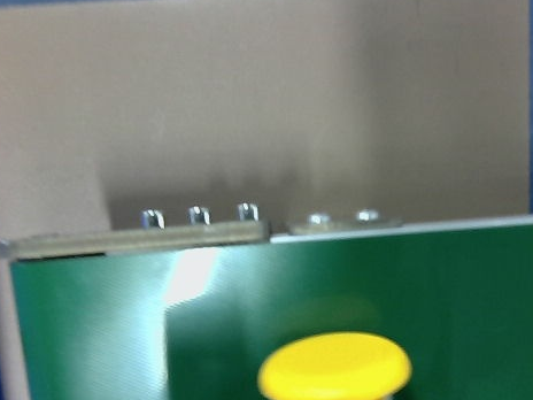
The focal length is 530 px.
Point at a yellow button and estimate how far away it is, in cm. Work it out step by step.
Pixel: (332, 376)
Edges: (258, 382), (411, 370)
Span in pixels = sqrt((411 - 258)^2 + (382 - 370)^2) = 153 px
Actual span ≈ 3.9 cm
Distance from the camera = focal length * actual span / span in pixels = 530 * 3.9 / 153 = 13.5 cm
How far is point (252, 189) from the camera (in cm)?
22.0
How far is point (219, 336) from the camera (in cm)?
15.7
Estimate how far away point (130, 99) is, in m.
0.21
